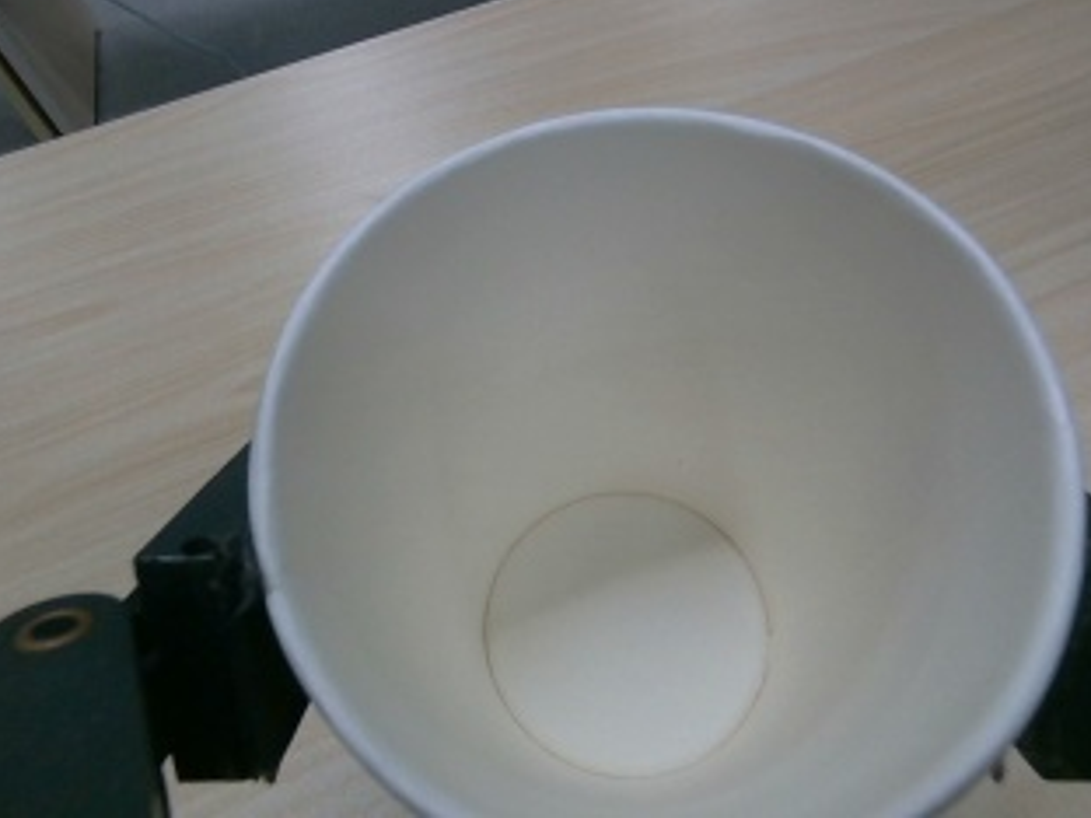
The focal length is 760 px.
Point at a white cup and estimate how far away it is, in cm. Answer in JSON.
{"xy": [669, 484], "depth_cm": 15.4}
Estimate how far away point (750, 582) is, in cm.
14.7
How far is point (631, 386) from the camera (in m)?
0.121
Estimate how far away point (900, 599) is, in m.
0.082
